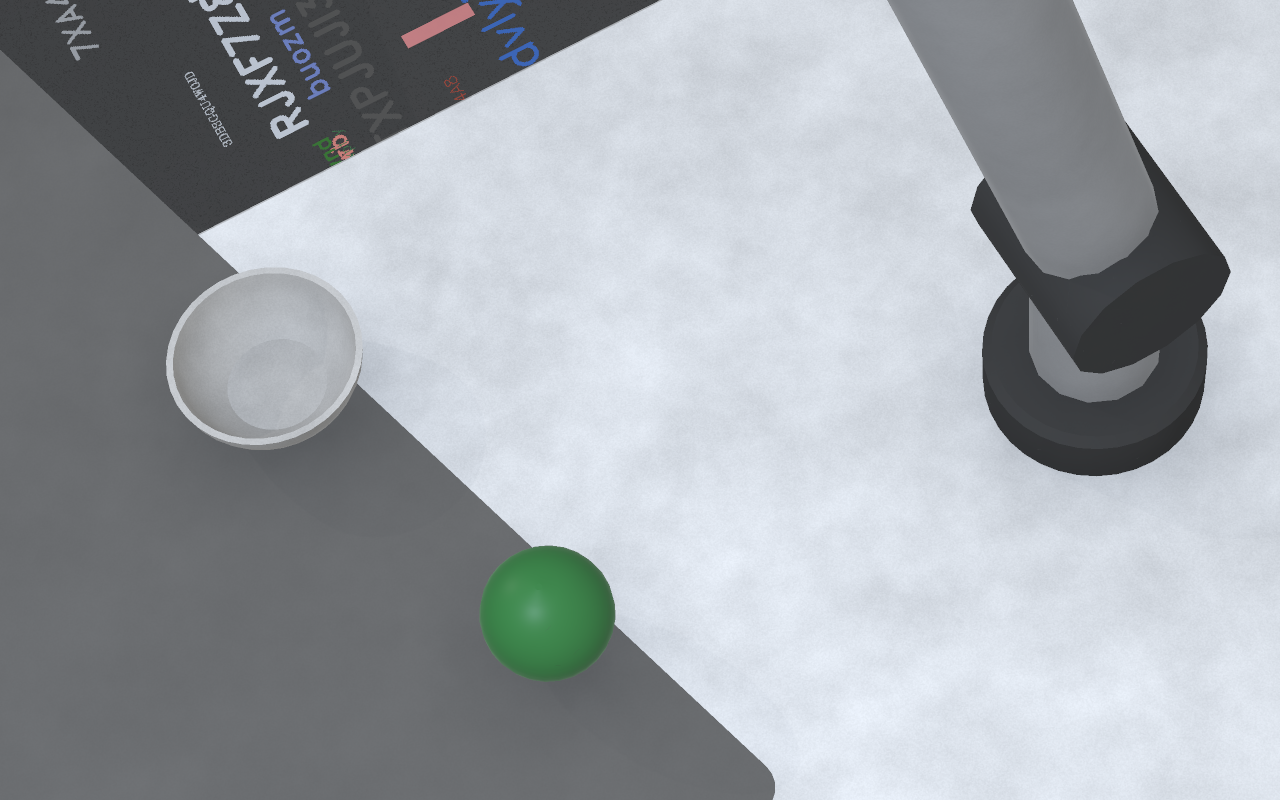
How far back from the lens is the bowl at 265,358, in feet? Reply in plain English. The depth is 4.9 ft.
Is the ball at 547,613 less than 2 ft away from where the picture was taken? no
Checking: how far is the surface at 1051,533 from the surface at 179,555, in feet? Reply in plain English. 1.2 ft or so.
